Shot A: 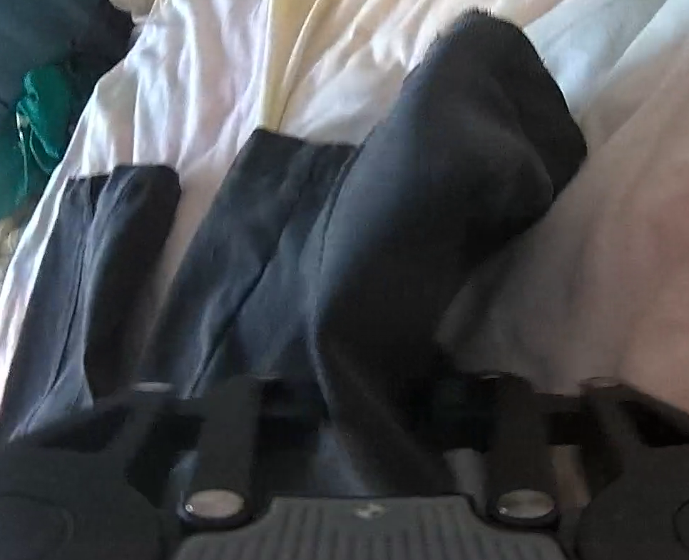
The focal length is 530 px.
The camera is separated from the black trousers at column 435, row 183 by 109 mm.
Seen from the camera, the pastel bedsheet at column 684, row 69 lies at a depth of 127 mm.
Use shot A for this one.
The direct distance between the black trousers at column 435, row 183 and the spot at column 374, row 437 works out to 53 mm.
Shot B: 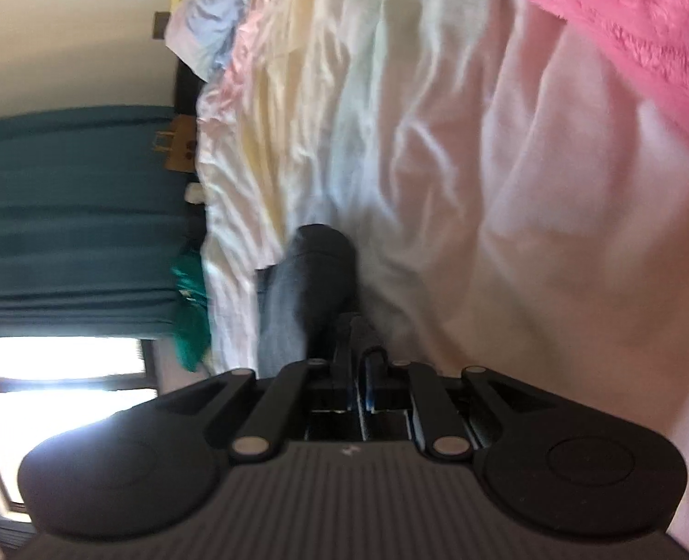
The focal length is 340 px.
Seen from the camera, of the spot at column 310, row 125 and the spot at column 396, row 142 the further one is the spot at column 310, row 125.
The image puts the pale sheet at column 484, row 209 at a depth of 124 mm.
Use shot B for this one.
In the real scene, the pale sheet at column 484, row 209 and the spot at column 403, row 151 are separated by 58 mm, point to point.
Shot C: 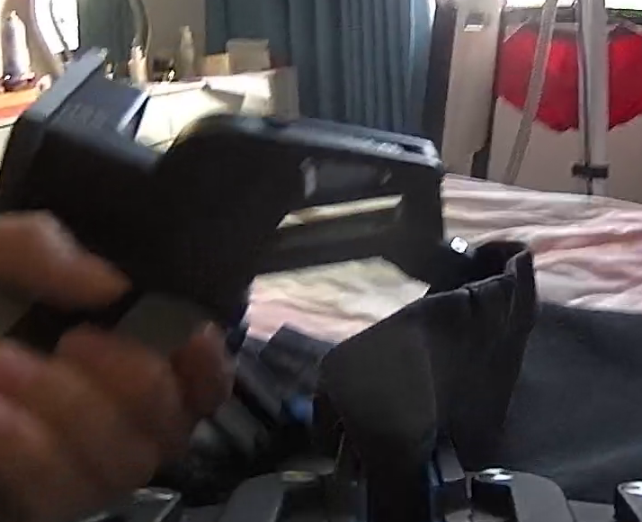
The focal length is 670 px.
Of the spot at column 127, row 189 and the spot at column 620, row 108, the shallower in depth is the spot at column 127, row 189.
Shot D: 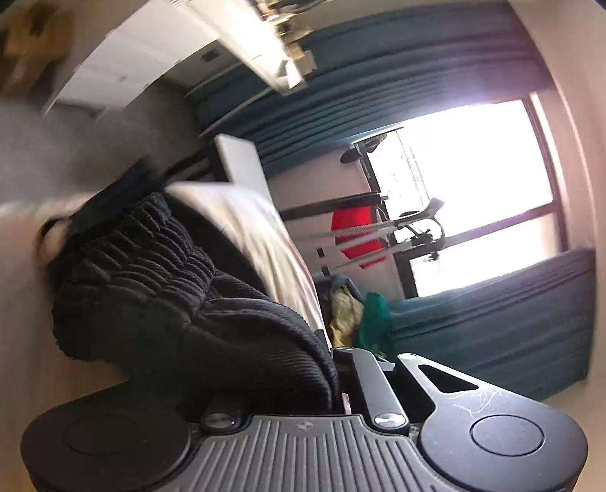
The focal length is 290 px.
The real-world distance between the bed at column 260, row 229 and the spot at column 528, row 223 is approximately 2112 mm.
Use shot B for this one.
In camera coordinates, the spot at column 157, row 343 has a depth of 1641 mm.
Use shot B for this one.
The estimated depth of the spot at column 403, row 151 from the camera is 161 mm.
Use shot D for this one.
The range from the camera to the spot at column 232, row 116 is 1716 mm.
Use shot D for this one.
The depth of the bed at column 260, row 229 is 580 mm.
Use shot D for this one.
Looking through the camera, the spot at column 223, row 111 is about 1710 mm away.
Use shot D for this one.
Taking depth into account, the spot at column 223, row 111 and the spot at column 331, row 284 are 1308 mm apart.
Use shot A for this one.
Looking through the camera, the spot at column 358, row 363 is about 108 mm away.
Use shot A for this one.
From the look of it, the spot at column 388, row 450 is 97 mm from the camera.
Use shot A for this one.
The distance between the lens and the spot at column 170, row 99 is 425 mm.
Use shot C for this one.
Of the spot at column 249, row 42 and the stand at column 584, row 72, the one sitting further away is the spot at column 249, row 42.
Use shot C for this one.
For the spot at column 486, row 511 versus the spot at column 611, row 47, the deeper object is the spot at column 611, row 47.
